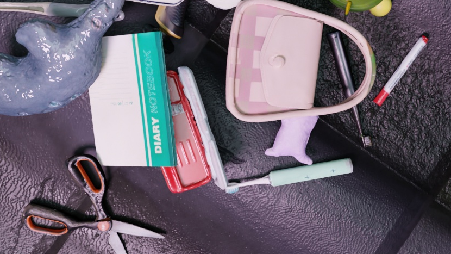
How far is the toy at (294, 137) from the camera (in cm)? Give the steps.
Edges: (265, 154), (317, 116)
Physical span parallel to the image plane ~ 11.0 cm
Span in pixels = sqrt((317 - 265)**2 + (154 - 116)**2) = 64 px
Focal length ~ 500 px
Distance = focal length * physical span / span in pixels = 500 * 11.0 / 64 = 85.9 cm
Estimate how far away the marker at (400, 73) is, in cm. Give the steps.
Edges: (427, 35), (376, 104)
Physical span parallel to the image plane ~ 15.0 cm
Span in pixels = sqrt((427 - 376)**2 + (104 - 35)**2) = 86 px
Distance = focal length * physical span / span in pixels = 500 * 15.0 / 86 = 87.2 cm
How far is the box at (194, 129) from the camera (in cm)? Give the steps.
Edges: (167, 71), (201, 185)
Physical span parallel to the image plane ~ 18.9 cm
Span in pixels = sqrt((201 - 167)**2 + (185 - 71)**2) = 119 px
Distance = focal length * physical span / span in pixels = 500 * 18.9 / 119 = 79.4 cm
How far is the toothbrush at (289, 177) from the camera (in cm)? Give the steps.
Edges: (226, 187), (353, 165)
Physical span parallel to the image plane ~ 22.2 cm
Span in pixels = sqrt((353 - 226)**2 + (187 - 165)**2) = 129 px
Distance = focal length * physical span / span in pixels = 500 * 22.2 / 129 = 86.0 cm
